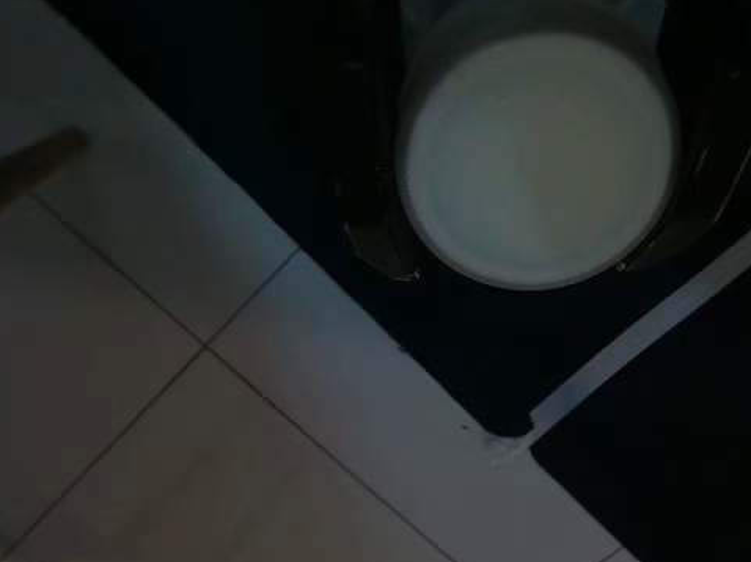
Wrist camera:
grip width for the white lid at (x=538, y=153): 3 cm
